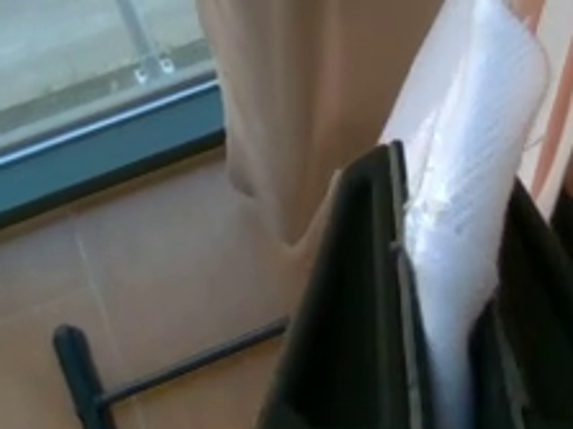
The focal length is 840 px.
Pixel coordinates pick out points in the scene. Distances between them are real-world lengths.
Straight-line distance, pixel (6, 368) to pixel (229, 24): 78 centimeters.
Straight-line distance, pixel (245, 258) to pixel (106, 155): 25 centimeters.
Straight-line distance, pixel (150, 142) to pixel (32, 142): 17 centimeters.
In the comparison between pixel (229, 24) and pixel (245, 258), the closer to the camera is pixel (229, 24).
From where the picture was taken, pixel (68, 209) is about 128 centimeters away.
